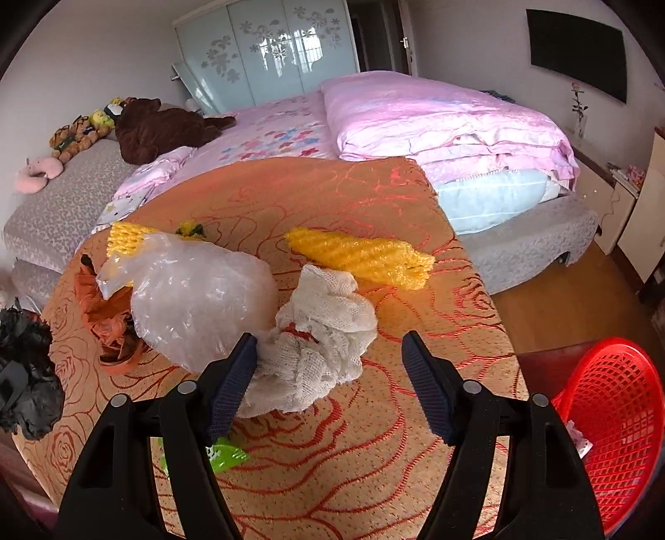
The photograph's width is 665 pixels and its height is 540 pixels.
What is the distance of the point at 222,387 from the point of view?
7.4 centimetres

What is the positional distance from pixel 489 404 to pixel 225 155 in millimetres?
1079

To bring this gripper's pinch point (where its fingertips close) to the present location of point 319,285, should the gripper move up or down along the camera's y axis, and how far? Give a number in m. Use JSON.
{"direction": "up", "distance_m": 0.031}

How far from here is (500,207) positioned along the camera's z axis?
0.600 metres

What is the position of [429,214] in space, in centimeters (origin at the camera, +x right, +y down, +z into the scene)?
(8.7, -5.2, 21.0)

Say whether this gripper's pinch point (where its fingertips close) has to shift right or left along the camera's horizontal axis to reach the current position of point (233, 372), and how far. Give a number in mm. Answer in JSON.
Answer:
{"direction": "left", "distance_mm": 36}

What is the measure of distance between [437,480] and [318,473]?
2.24 inches

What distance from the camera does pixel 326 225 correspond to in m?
0.216

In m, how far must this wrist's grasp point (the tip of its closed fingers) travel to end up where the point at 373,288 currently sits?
0.051

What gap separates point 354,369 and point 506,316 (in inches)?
33.29

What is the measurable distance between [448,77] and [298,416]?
11.816ft

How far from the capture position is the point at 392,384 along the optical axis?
121 millimetres

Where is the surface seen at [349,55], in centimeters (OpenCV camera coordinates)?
(25.5, -283.0, 240.5)

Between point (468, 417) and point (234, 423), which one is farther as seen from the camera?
point (234, 423)

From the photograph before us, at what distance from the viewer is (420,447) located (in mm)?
96

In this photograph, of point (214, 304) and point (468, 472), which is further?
point (214, 304)

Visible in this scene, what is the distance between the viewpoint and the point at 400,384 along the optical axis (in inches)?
4.73

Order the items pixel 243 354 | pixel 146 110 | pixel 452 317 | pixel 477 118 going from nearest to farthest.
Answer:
1. pixel 243 354
2. pixel 452 317
3. pixel 477 118
4. pixel 146 110

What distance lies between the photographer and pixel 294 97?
5.862ft

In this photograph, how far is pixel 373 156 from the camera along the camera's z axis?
0.530 metres

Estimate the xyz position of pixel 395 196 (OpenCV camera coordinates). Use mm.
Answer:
(62, -74, 233)

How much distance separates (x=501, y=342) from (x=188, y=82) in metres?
3.730

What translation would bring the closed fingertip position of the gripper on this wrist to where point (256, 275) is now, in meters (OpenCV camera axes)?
(-0.039, -0.036, 0.000)

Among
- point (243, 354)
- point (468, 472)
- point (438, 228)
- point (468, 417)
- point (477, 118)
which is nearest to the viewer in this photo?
point (468, 472)

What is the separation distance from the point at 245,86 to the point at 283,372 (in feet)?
12.183

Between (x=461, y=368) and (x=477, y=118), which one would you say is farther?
(x=477, y=118)

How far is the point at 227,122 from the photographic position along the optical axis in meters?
1.366
